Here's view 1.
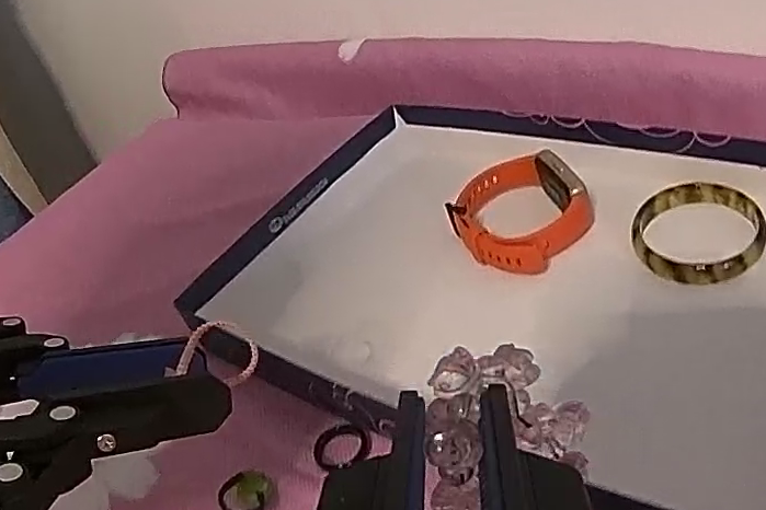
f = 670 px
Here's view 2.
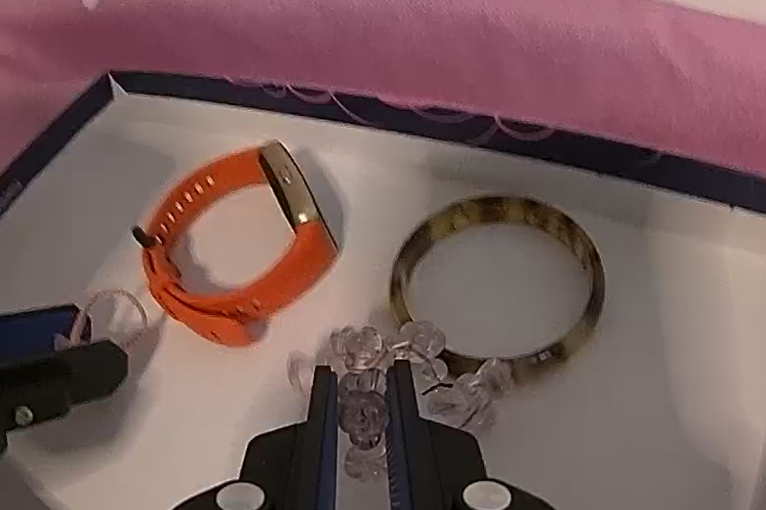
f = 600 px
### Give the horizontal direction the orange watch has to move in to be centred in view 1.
Left.

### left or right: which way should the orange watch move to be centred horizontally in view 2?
Right.

